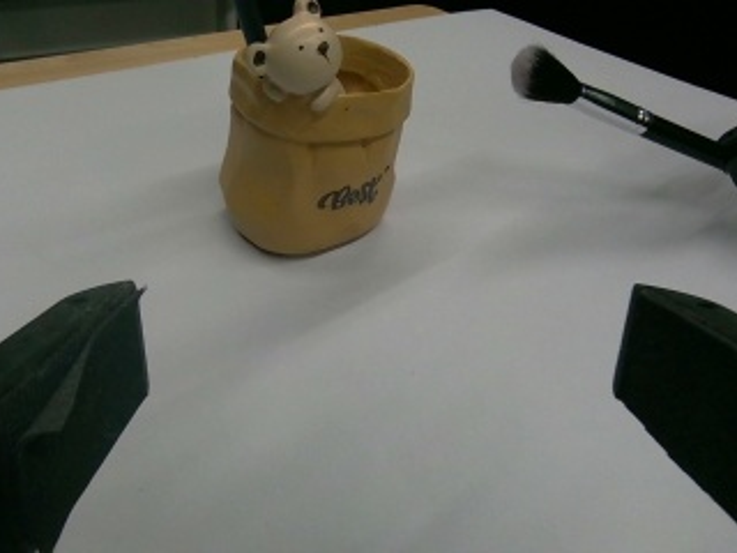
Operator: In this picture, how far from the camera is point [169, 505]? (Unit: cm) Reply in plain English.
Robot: In camera coordinates, point [169, 505] has a depth of 14.4 cm.
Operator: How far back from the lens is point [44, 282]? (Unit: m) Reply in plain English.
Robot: The distance from the camera to point [44, 282] is 0.198 m.
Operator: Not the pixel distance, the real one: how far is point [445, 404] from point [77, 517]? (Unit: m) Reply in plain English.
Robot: distance from point [445, 404] to point [77, 517] is roughly 0.125 m
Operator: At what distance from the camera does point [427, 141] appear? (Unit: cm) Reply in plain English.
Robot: Seen from the camera, point [427, 141] lies at a depth of 33.9 cm.
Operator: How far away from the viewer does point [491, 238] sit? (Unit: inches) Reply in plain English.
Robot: From the viewpoint of this photo, point [491, 238] is 10.6 in away.
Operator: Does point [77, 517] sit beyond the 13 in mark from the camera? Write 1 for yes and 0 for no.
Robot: 0
